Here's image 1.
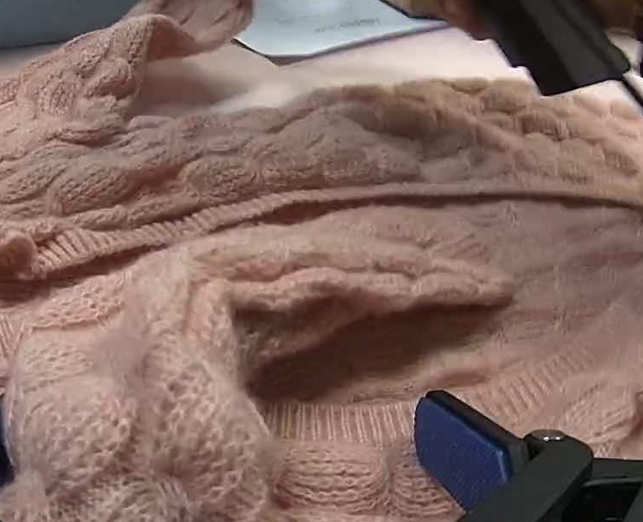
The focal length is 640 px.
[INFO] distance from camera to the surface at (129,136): 0.24 meters.
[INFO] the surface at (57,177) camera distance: 0.22 meters.
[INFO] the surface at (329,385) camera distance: 0.16 meters.
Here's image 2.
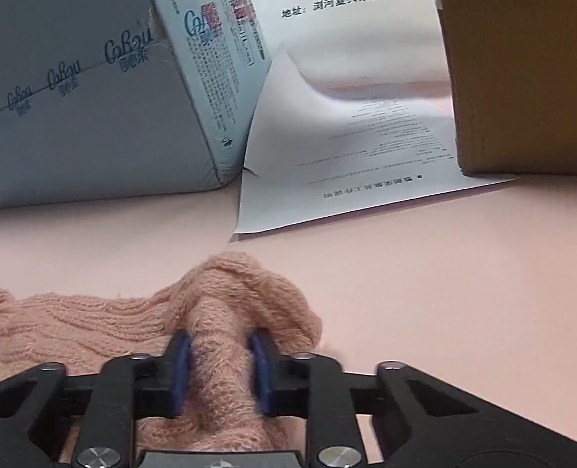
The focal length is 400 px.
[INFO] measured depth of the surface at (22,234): 0.39 meters.
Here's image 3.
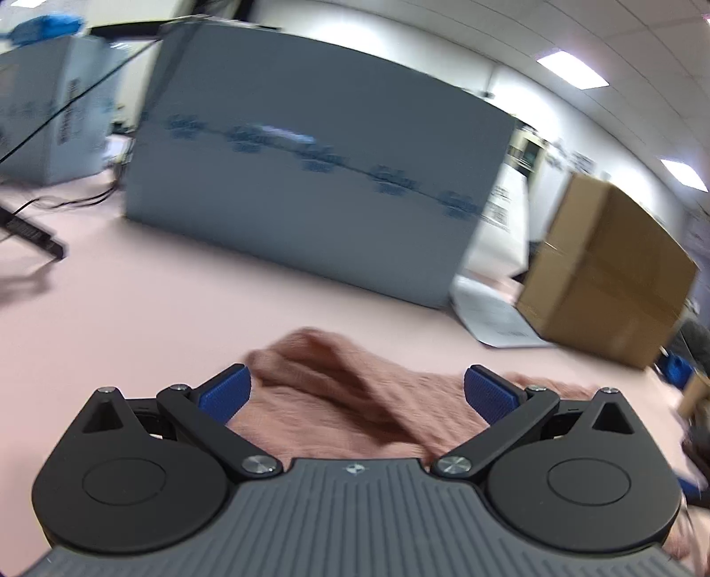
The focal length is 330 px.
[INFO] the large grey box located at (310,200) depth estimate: 0.39 meters.
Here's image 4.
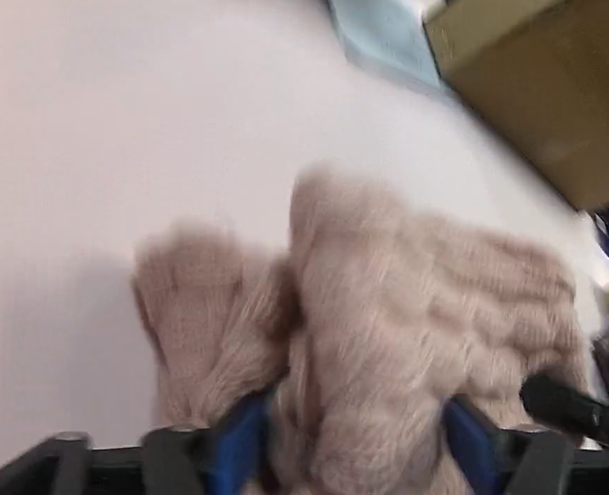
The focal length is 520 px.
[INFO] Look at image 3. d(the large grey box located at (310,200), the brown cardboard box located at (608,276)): 0.50 meters.
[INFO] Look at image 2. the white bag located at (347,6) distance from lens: 0.42 meters.
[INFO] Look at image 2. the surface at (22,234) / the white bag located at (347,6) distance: 0.46 meters.
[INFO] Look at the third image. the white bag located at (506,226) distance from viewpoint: 0.68 meters.
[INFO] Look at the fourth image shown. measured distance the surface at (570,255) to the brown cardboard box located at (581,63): 0.28 meters.
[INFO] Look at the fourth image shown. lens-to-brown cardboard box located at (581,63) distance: 0.53 meters.
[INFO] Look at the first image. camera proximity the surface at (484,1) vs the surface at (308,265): The surface at (308,265).
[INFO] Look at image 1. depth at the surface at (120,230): 0.21 meters.
